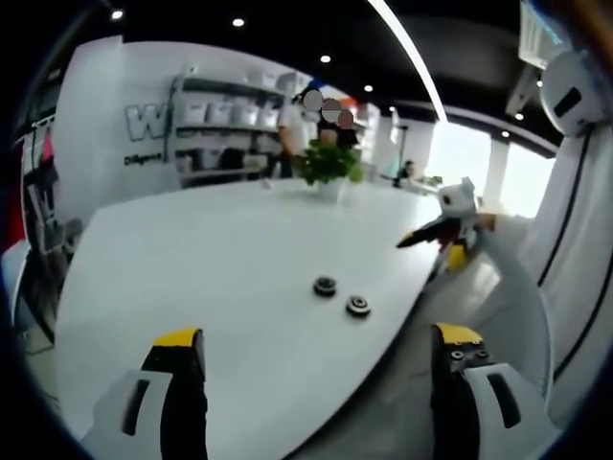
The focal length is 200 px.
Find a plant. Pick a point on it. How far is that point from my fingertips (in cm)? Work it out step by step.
Where the fingertips would meet: pixel (318, 330), depth ≈ 11.6 cm
Plant: pixel (327, 162), depth ≈ 91.9 cm
Forward = object depth - fingertip depth = 91.9 - 11.6 = 80.3 cm
Right of the fingertips ≈ 6.4 cm
Down from the fingertips ≈ -40.4 cm
Distance = sqrt(forward^2 + right^2 + down^2) = sqrt(80.3^2 + 6.4^2 + (-40.4)^2) = 90.1 cm
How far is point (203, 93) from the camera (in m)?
1.830
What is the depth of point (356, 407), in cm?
17.2
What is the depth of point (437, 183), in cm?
372.9
